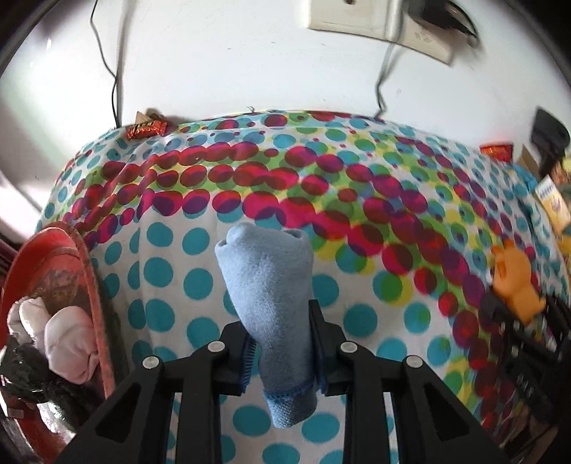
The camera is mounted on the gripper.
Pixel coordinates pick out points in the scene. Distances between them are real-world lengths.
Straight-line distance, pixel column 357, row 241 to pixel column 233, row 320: 10.7 centimetres.
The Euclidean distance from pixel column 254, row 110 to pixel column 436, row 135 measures 26.4 centimetres.
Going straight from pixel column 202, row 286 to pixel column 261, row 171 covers 11.5 centimetres.
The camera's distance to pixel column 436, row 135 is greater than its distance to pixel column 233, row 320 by 9.5 centimetres.
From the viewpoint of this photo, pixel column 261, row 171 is 19.5 centimetres away.
